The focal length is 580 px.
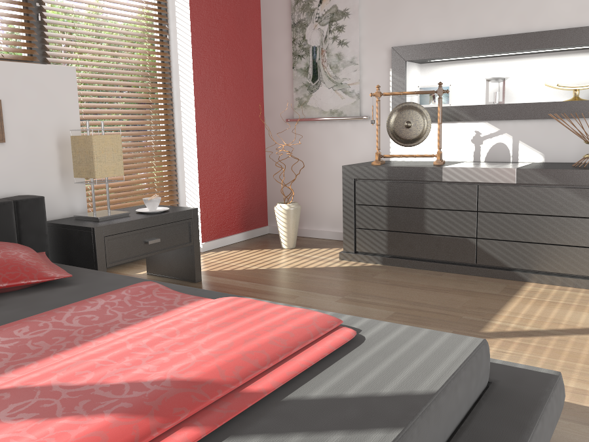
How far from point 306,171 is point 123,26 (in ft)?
5.47

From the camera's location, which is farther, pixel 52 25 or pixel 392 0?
pixel 392 0

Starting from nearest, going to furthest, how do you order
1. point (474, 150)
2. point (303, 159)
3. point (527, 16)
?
point (527, 16), point (474, 150), point (303, 159)

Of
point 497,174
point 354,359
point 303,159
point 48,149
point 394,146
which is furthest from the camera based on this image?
point 303,159

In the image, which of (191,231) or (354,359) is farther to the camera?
(191,231)

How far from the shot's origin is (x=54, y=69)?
9.64 ft

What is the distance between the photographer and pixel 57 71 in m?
2.95

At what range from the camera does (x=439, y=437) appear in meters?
1.20

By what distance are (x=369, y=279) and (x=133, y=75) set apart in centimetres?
203

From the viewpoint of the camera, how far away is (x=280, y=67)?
14.7 ft

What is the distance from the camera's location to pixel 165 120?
13.1ft

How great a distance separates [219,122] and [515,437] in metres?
3.31

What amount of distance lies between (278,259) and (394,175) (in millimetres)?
939

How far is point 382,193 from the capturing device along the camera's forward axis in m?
3.54

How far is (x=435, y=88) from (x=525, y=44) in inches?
25.9

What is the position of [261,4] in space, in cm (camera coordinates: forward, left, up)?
(448, 26, 167)

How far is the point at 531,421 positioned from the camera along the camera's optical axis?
1319 mm

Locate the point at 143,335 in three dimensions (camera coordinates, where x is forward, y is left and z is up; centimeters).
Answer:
(144, 37, -28)

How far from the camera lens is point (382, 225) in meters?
3.57

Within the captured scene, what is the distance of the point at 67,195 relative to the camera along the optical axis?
3056 millimetres

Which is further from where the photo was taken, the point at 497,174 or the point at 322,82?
the point at 322,82

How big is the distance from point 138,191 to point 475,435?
3.01 m

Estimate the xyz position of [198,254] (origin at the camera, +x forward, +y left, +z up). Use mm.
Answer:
(3286, 542, -187)
